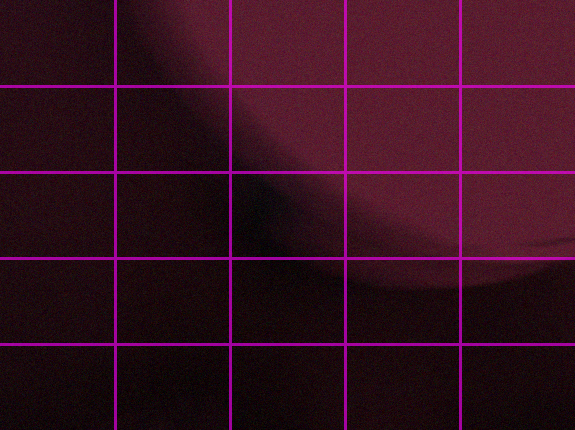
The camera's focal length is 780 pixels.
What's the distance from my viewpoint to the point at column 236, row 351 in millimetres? Maybe 118 mm.
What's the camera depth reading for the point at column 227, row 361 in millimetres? The camera is 117 mm from the point at column 227, row 361.
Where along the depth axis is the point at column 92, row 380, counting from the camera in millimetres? Its depth is about 115 mm.
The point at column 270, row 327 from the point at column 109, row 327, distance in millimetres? Roughly 22 mm.
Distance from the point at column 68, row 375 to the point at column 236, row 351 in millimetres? About 23 mm, straight-line.
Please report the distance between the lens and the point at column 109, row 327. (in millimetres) 117 mm.
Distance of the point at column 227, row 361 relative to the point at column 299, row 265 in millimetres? Straight line: 18 mm.
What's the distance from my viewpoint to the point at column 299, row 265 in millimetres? The camera is 121 mm from the point at column 299, row 265.
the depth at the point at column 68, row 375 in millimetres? About 115 mm from the camera.
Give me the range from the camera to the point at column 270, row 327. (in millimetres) Approximately 119 mm.
